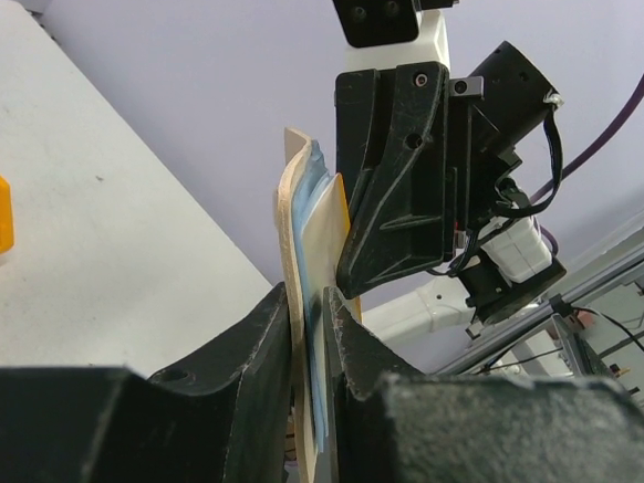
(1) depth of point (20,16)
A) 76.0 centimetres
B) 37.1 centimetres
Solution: A)
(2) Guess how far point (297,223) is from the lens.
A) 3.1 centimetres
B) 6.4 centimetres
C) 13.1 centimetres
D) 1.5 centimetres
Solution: C)
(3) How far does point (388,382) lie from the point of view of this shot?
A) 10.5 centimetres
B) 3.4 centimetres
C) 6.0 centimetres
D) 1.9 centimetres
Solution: B)
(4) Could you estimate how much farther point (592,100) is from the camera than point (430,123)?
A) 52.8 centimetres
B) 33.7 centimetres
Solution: A)
